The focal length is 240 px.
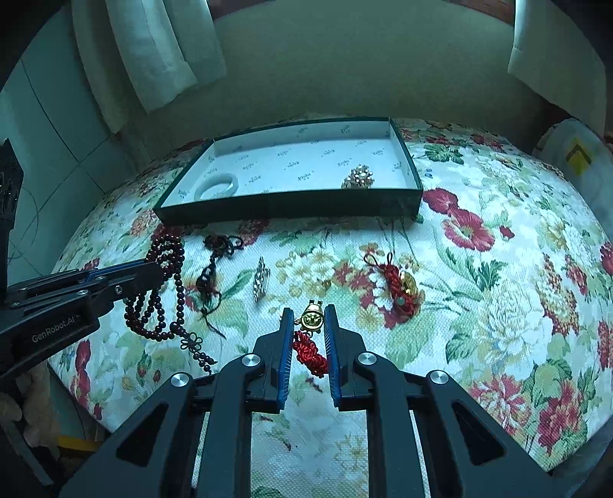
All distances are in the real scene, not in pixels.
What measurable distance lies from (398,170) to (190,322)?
0.297 meters

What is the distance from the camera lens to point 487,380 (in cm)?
11.7

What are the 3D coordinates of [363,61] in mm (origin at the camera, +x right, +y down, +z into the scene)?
(129, -469, 409)

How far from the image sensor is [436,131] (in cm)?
39.3

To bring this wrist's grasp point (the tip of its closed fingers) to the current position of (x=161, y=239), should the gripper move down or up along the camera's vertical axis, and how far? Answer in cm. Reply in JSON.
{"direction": "up", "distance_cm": 4.9}

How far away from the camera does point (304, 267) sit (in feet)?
0.687

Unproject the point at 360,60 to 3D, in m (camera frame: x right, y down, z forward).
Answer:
(0.123, -0.470, 0.407)

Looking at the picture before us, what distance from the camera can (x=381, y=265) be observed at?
0.631 ft

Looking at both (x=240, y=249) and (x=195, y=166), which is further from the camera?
(x=195, y=166)

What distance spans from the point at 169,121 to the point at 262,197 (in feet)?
2.105

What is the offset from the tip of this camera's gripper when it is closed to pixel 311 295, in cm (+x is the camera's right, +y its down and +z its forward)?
(0.1, -0.5, 6.1)

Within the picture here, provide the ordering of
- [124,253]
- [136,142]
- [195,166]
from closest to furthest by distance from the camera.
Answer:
[124,253]
[195,166]
[136,142]

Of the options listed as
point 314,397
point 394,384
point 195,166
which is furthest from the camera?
point 195,166

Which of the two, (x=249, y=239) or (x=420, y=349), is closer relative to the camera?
(x=420, y=349)

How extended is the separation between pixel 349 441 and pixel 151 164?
0.769 meters

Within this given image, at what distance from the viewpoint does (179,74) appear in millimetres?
335

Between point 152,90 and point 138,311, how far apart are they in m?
0.488

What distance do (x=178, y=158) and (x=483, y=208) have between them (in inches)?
25.95

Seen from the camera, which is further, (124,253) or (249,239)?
(124,253)

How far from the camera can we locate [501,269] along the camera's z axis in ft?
0.552

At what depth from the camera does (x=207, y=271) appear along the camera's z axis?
0.212m

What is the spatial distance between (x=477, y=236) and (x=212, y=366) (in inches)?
10.80

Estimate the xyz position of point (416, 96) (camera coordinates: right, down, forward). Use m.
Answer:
(0.273, -0.407, 0.452)

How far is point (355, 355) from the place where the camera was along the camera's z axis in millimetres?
78

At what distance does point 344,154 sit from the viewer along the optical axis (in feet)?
1.053

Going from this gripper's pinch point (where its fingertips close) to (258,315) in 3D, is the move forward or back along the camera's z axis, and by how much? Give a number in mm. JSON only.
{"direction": "forward", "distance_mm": 57}

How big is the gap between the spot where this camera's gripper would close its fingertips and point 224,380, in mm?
72
